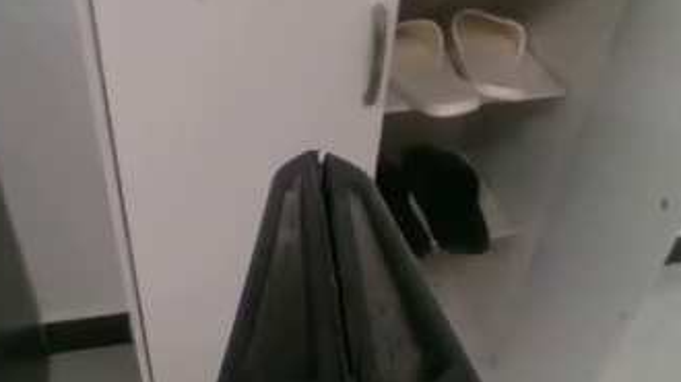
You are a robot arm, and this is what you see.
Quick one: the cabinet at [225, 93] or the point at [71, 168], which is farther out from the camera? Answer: point at [71, 168]
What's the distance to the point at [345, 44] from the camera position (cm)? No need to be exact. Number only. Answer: 55
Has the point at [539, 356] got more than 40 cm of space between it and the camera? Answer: Yes.
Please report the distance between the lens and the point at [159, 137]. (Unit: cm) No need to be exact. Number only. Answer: 55
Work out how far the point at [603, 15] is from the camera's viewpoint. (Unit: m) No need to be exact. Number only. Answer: 0.67
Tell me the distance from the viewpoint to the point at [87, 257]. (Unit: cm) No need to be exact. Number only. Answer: 97
